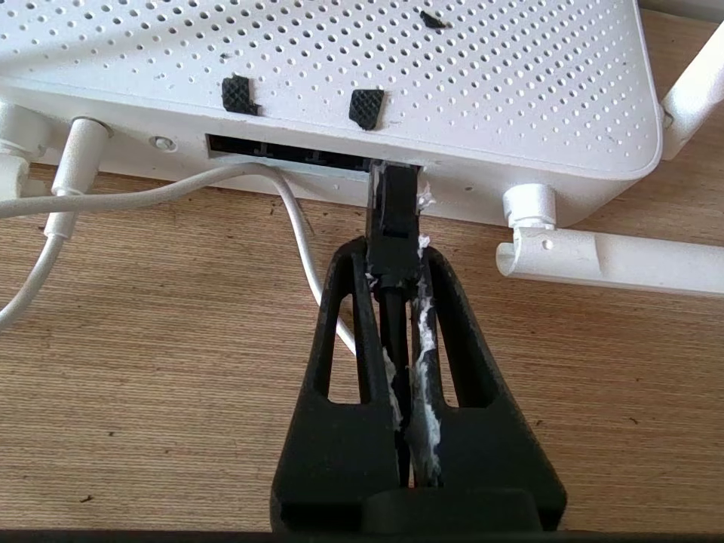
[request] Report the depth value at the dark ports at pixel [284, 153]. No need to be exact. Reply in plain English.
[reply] In camera coordinates, the dark ports at pixel [284, 153] has a depth of 13 centimeters.
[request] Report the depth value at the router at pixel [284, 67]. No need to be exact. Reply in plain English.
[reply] In camera coordinates, the router at pixel [284, 67] has a depth of 12 centimeters.
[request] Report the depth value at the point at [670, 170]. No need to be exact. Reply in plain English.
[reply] In camera coordinates, the point at [670, 170] has a depth of 18 centimeters.
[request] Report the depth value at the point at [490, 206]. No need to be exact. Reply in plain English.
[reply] In camera coordinates, the point at [490, 206] has a depth of 14 centimeters.
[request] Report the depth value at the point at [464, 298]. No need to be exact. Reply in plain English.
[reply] In camera coordinates, the point at [464, 298] has a depth of 11 centimeters.
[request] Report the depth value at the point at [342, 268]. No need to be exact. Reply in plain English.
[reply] In camera coordinates, the point at [342, 268] has a depth of 11 centimeters.
